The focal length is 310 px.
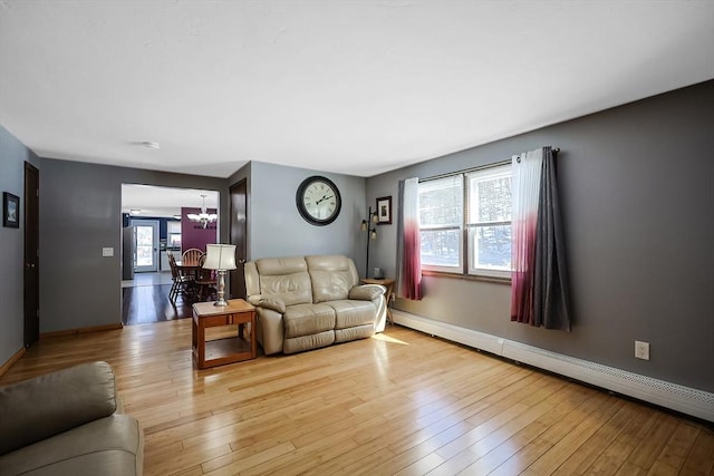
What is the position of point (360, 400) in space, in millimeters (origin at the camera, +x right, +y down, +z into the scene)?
(30, 1249, 2400)

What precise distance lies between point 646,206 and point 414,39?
85.4 inches

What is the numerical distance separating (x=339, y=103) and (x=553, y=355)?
2.90 metres

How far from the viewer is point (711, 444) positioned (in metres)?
1.88

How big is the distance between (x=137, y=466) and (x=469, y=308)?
128 inches

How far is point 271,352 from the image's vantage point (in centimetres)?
331

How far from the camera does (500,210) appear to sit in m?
3.38

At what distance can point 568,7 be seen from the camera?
145 centimetres

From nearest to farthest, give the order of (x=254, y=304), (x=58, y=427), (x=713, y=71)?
(x=58, y=427) → (x=713, y=71) → (x=254, y=304)

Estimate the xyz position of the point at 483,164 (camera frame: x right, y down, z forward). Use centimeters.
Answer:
(141, -82, 349)

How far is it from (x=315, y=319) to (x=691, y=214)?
3241mm

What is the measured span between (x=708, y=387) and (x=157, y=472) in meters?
3.44

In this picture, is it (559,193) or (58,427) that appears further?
(559,193)

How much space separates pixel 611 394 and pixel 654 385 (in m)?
0.30

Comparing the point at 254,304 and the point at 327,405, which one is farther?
the point at 254,304

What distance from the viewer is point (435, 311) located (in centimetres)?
404

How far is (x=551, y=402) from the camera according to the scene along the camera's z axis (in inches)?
92.9

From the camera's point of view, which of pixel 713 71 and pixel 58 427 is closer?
pixel 58 427

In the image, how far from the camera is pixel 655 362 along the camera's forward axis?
2324mm

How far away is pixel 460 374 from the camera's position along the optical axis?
2881 mm

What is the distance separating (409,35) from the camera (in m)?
1.64

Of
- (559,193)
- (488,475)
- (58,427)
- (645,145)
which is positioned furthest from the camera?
(559,193)

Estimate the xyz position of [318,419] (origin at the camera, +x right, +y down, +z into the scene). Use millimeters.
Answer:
(-264, 1247, 2146)
